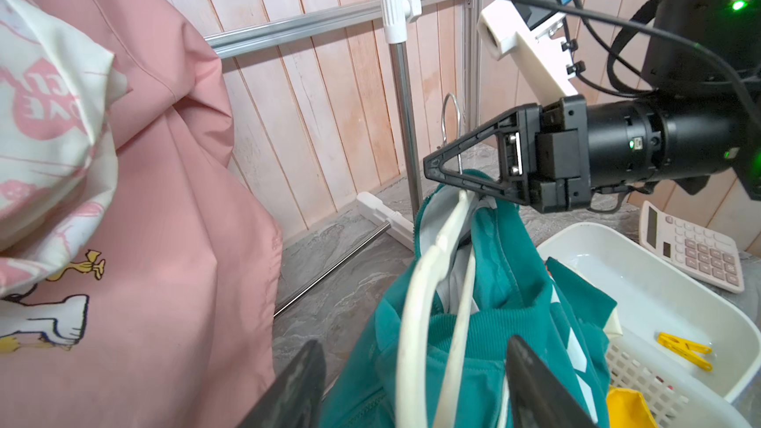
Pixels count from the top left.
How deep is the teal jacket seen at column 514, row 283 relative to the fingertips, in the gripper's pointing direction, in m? Approx. 0.123 m
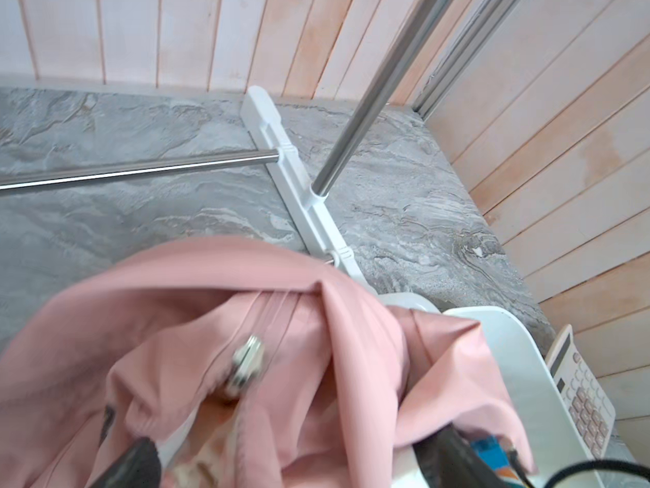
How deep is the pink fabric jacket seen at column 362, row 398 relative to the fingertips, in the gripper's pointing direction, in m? Approx. 0.039 m
